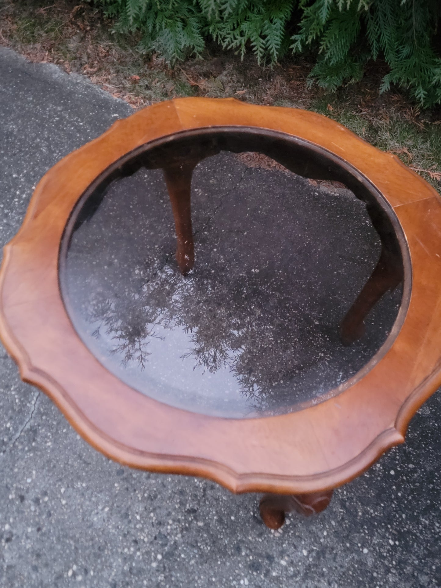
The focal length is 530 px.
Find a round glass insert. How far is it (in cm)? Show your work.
Position in the image: (234, 276)
Edges: (60, 262), (401, 288)
Apparent size = √((401 − 60)² + (288 − 262)²) = 342 px
Physical size ≈ 48.0 cm
Distance from the camera = focal length × physical size / apparent size = 530 × 48.0 / 342 = 74.4 cm
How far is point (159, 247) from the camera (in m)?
0.785
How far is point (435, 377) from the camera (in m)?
0.601
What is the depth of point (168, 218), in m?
0.819
